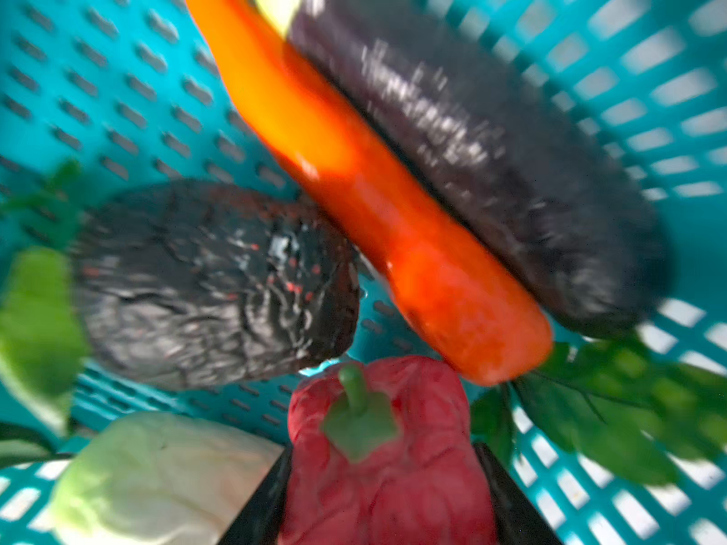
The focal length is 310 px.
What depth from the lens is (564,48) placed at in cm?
7.2

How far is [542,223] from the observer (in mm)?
78

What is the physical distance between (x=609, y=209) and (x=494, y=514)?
0.240 ft

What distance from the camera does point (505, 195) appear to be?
79mm

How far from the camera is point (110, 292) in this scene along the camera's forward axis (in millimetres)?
67

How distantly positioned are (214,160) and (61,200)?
0.185 ft

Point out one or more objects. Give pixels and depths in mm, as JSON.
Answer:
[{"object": "carrot", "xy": [363, 189], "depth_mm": 82}]

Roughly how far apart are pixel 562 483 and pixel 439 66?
127 millimetres

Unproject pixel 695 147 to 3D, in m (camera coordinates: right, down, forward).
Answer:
(0.081, -0.029, 0.071)

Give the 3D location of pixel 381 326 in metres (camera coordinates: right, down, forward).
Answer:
(0.008, 0.022, 0.130)

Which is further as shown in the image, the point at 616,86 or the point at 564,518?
the point at 564,518

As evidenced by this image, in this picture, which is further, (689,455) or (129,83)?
(129,83)

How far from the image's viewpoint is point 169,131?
0.363 feet

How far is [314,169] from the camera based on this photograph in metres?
0.083

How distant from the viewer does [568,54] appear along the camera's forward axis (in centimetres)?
7.3

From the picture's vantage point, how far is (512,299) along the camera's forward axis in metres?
0.085

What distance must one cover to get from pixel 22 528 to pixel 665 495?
0.212 meters

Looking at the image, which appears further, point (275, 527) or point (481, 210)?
point (481, 210)
